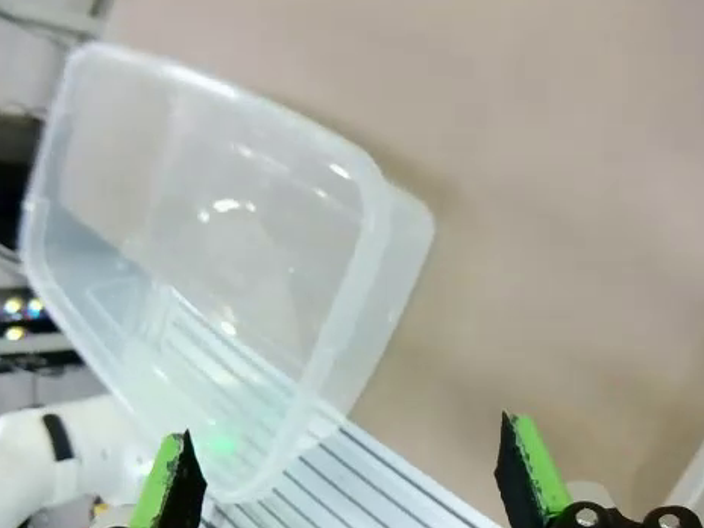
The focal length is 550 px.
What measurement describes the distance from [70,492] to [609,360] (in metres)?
0.524

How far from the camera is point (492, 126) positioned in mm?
304

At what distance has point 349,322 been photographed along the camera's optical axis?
240 millimetres

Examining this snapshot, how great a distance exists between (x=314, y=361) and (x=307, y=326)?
0.420 ft

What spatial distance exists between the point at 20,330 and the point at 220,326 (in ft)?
6.246

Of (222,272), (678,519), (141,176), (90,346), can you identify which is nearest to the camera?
(678,519)

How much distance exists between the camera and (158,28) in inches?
19.51

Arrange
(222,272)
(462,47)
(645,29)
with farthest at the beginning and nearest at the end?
(222,272)
(462,47)
(645,29)

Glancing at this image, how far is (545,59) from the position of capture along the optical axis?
0.287m

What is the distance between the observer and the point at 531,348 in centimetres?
28.6

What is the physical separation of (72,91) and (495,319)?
36.0 centimetres

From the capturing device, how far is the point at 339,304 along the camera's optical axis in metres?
0.237

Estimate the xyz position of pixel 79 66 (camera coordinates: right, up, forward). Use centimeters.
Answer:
(-21.1, 16.0, 37.8)

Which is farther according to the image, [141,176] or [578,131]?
[141,176]

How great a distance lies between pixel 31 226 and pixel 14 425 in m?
0.218

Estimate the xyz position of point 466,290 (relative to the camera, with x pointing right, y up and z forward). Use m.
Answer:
(0.065, -0.015, 0.310)

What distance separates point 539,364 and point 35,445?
477 millimetres

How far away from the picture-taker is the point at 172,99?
468 millimetres

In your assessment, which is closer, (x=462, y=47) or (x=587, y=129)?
(x=587, y=129)

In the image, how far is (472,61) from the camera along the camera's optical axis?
31.1 centimetres

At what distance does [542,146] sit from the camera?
28.7 centimetres

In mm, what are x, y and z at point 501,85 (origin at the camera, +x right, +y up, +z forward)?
(87, 104, 301)

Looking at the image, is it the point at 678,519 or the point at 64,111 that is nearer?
the point at 678,519
